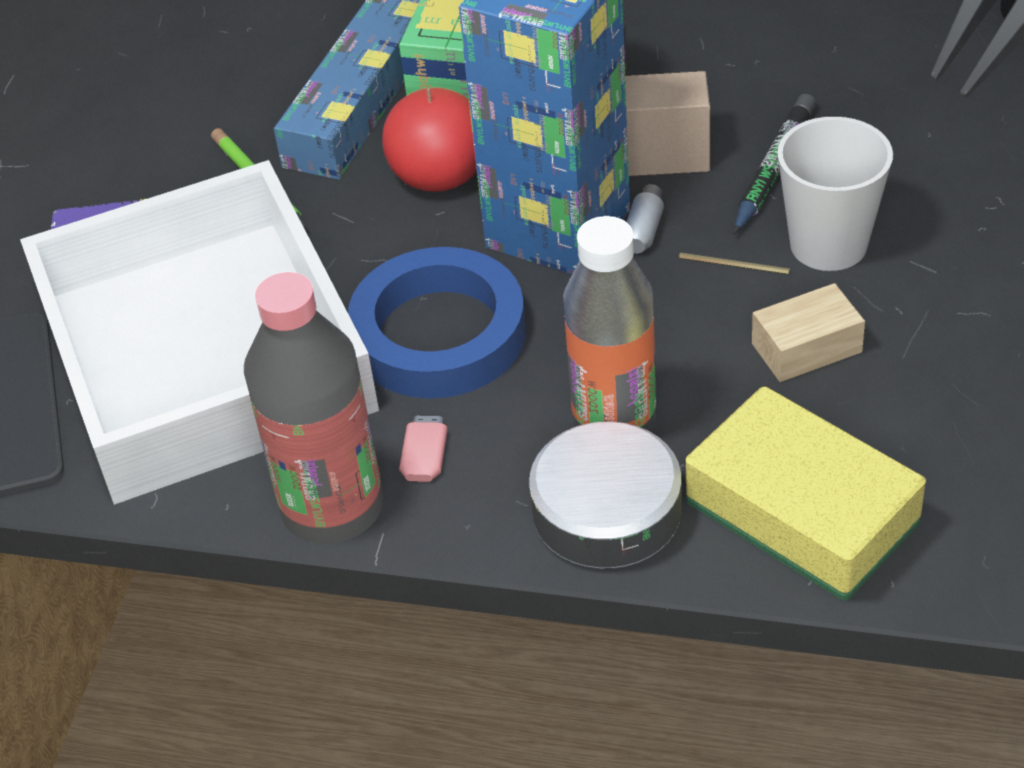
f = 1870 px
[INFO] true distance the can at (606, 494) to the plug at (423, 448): 12.6 cm
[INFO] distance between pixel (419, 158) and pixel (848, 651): 43.4 cm
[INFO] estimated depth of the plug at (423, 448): 109.8 cm
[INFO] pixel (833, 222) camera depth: 114.9 cm
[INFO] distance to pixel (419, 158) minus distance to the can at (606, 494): 19.3 cm
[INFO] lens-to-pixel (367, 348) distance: 113.7 cm
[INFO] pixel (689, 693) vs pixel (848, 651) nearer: Pixel (848, 651)
